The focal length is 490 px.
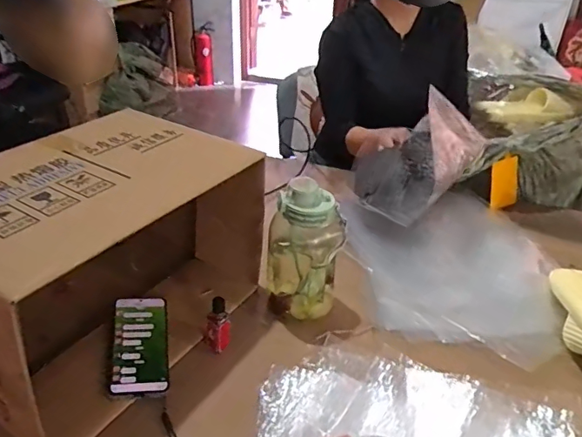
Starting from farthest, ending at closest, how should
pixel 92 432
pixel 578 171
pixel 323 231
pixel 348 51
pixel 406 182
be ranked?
pixel 348 51, pixel 578 171, pixel 406 182, pixel 323 231, pixel 92 432

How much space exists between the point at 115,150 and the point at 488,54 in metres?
2.23

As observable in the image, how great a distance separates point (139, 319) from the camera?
688 millimetres

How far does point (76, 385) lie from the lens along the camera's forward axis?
59.9 centimetres

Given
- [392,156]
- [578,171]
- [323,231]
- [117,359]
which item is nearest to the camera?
[117,359]

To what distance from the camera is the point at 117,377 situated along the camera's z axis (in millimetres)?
609

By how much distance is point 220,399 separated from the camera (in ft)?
2.10

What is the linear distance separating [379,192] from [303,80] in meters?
0.88

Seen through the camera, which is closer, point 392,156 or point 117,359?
point 117,359

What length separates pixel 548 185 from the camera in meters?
1.15

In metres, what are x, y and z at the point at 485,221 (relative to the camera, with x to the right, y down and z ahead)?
(0.386, 0.006, 1.008)

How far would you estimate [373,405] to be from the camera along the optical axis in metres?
0.61

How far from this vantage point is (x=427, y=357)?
69.1 centimetres

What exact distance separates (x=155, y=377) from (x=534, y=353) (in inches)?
20.78

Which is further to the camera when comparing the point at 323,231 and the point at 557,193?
the point at 557,193

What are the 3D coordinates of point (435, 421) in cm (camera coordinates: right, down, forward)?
(17.1, 24.2, 59.9)

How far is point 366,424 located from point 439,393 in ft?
0.34

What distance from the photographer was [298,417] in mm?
593

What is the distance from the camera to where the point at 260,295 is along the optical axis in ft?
2.66

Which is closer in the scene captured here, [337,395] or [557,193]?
[337,395]

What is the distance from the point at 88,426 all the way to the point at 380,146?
715mm

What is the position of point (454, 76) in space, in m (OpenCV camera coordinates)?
(0.416, -0.363, 1.289)

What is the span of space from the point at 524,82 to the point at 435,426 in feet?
3.62
